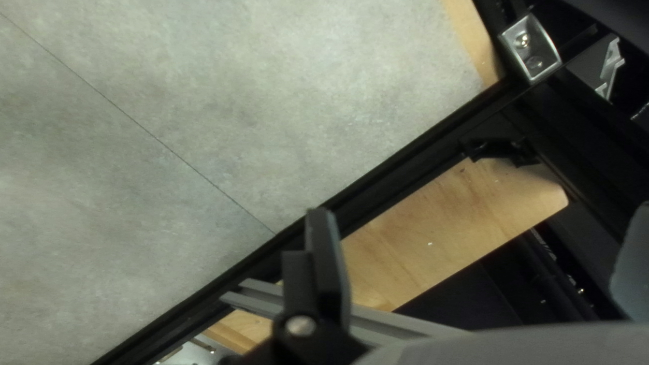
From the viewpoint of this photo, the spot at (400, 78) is 0.294 m away.
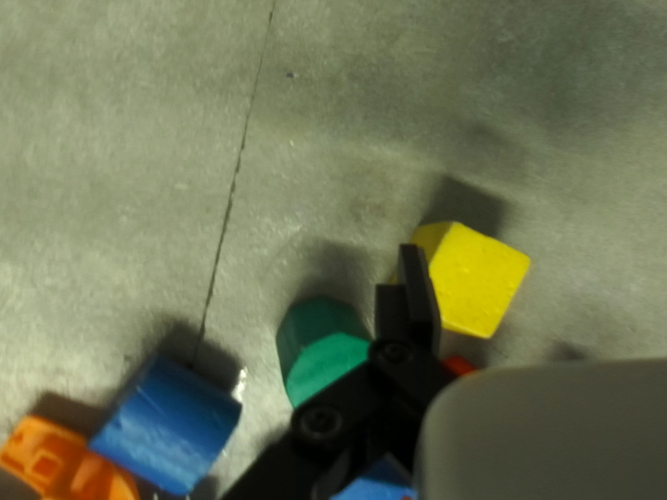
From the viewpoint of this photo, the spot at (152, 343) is 0.205 m away.
